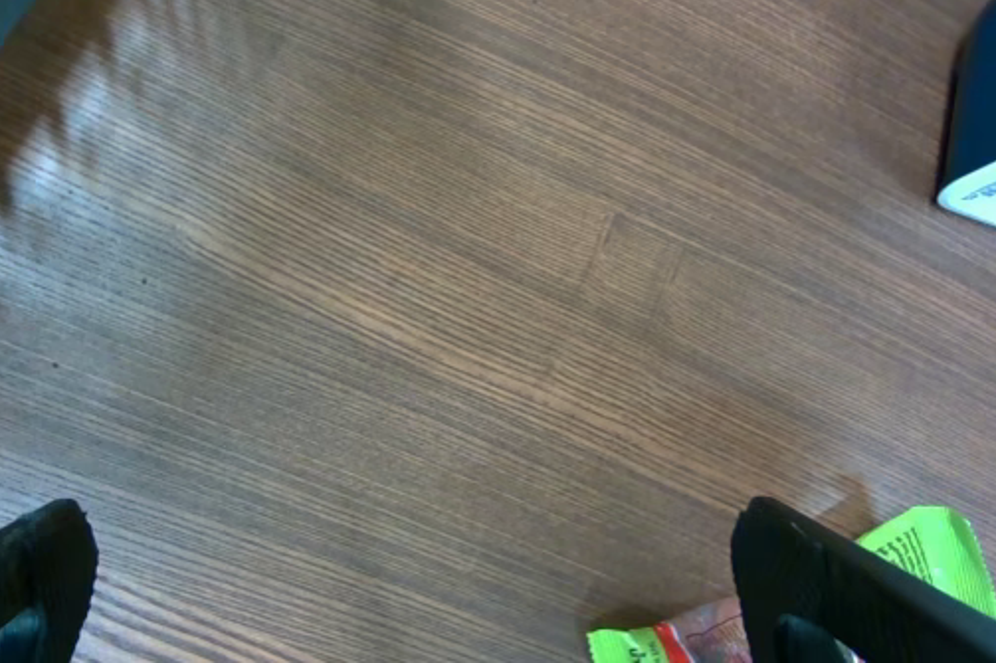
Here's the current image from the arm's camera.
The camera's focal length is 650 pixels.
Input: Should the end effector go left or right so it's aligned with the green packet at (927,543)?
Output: right
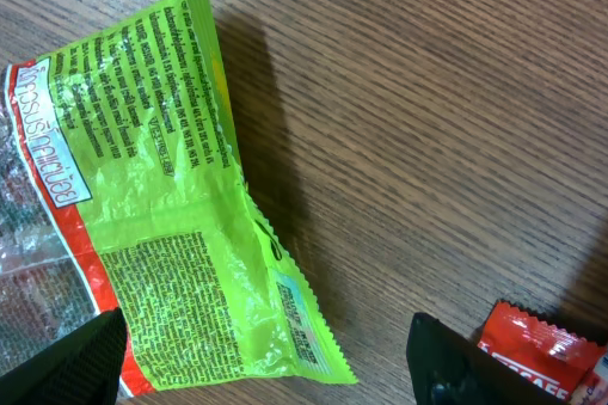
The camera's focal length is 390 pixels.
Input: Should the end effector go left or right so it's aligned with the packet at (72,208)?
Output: left
